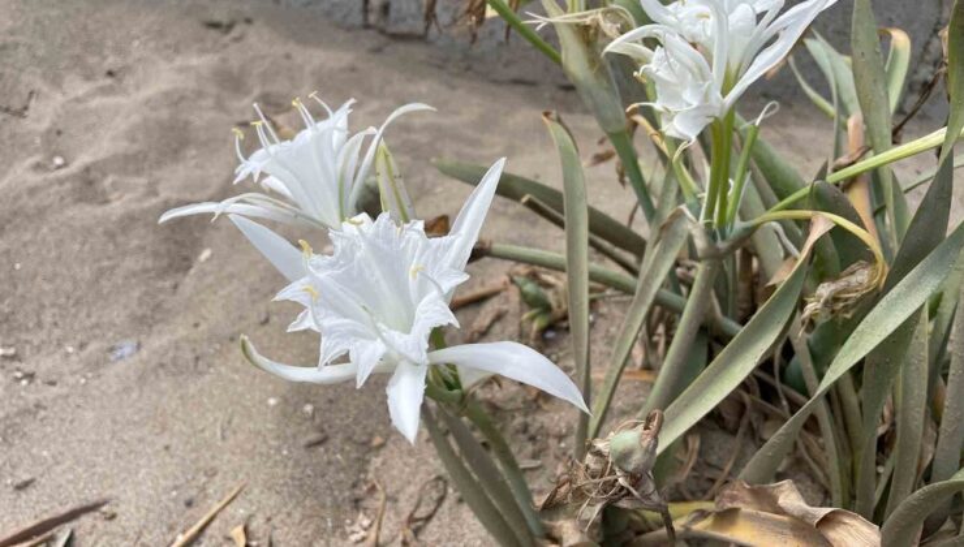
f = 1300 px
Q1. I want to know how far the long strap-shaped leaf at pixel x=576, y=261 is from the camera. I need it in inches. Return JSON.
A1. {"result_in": 24.5}

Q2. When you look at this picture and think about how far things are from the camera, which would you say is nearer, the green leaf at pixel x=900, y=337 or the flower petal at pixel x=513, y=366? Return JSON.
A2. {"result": "flower petal"}

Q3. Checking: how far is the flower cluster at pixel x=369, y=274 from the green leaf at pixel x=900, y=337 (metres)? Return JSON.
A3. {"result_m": 0.241}

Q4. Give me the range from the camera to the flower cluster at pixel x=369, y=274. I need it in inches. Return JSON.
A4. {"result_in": 19.4}

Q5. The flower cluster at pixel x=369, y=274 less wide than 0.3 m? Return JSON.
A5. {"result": true}

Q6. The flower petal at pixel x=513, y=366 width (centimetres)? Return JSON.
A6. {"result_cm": 1.3}

